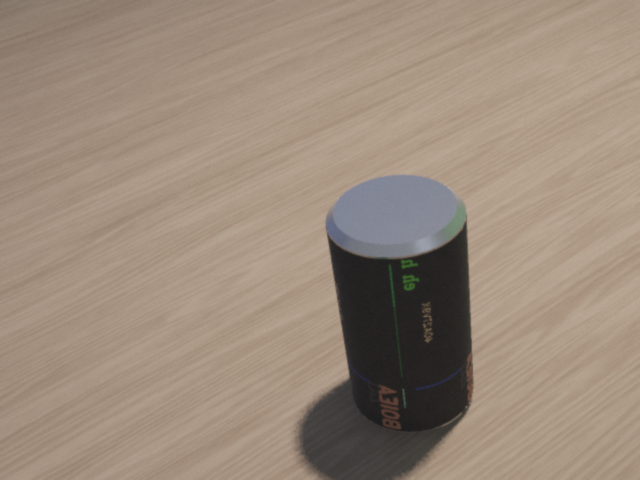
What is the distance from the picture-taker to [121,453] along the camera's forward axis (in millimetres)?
454

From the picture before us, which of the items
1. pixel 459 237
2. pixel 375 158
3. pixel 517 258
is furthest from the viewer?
pixel 375 158

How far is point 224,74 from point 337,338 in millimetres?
423

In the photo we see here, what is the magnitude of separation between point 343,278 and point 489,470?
121 mm

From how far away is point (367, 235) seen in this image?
1.236 ft

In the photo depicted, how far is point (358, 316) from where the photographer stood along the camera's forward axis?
15.71 inches

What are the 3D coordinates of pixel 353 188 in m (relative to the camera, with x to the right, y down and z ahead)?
(0.016, -0.025, 0.410)

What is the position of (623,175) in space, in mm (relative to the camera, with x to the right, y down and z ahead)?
(218, -46, 605)

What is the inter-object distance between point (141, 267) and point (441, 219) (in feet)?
0.923

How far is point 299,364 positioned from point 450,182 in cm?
21.0

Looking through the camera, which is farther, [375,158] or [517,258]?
[375,158]

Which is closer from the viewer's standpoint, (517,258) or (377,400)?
(377,400)

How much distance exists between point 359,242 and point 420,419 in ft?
0.360

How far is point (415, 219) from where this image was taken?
382 millimetres

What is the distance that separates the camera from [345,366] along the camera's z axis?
485 mm

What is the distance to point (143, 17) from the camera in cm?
101.8

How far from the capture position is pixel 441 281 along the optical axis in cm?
38.2

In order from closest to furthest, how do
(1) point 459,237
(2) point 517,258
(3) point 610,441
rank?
(1) point 459,237
(3) point 610,441
(2) point 517,258

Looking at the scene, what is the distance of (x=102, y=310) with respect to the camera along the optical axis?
559mm

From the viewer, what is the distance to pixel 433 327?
15.52 inches

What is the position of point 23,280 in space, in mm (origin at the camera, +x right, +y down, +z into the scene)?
(-211, 29, 599)

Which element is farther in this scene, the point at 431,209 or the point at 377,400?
the point at 377,400

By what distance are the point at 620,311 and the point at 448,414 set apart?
134 mm
